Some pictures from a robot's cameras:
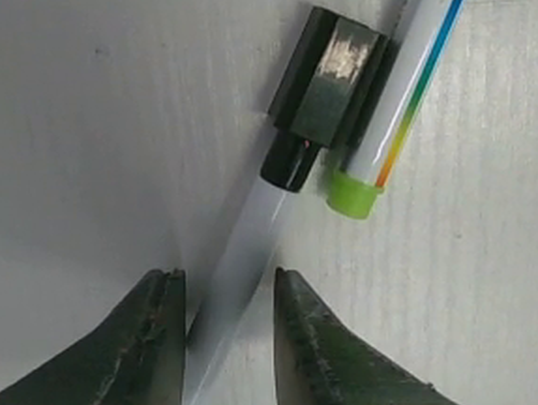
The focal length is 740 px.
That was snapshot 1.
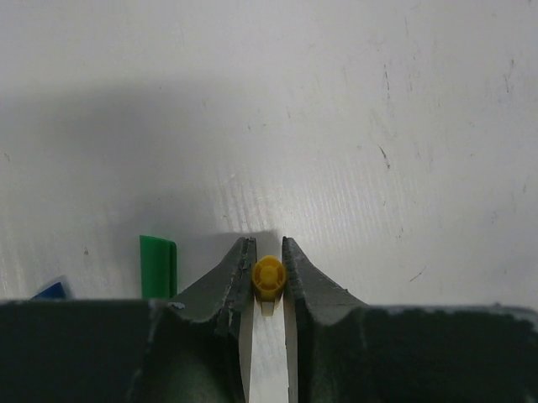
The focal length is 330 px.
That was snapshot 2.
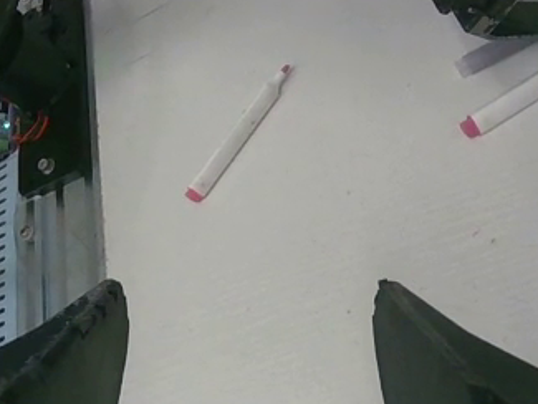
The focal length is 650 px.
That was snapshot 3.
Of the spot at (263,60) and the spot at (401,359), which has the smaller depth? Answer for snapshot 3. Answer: the spot at (401,359)
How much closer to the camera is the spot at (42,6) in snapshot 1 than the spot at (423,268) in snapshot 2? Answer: 0.049 m
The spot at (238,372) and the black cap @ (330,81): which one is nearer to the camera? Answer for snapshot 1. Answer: the black cap @ (330,81)
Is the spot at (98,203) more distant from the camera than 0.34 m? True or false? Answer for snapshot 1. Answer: false
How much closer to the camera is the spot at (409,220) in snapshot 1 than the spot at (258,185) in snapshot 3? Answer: 0.265 m
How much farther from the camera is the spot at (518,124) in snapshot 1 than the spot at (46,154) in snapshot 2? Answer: 0.024 m
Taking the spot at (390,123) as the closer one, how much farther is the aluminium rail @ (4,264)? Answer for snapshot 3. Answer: 0.120 m
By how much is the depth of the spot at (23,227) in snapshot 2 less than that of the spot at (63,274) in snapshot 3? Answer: 0.351 m
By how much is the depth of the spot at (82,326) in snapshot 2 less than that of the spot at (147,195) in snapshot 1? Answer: 0.113 m
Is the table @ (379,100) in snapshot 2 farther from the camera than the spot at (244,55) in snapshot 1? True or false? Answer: true
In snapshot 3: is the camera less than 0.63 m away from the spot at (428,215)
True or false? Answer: true
